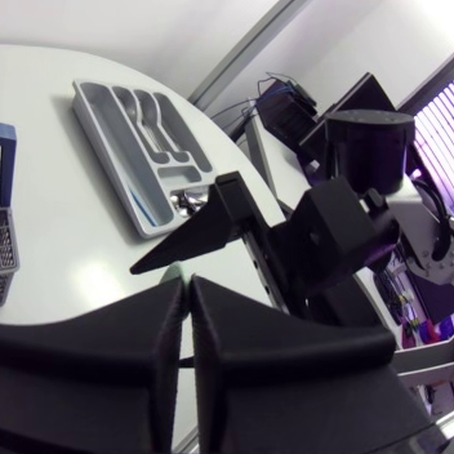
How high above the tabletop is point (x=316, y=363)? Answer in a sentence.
It's 340 millimeters up.
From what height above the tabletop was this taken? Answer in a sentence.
The camera is at 364 millimeters.
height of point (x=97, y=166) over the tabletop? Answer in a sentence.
Its height is 0 millimeters.
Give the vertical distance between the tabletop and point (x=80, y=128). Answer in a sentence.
It's 0 millimeters up.
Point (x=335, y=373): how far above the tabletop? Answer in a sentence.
It's 340 millimeters up.
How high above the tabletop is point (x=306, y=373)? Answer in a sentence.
Its height is 338 millimeters.
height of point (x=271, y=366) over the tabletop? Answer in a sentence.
Its height is 335 millimeters.
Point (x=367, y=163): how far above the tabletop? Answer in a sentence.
It's 350 millimeters up.
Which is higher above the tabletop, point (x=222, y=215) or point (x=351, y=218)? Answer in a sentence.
Point (x=351, y=218) is higher.
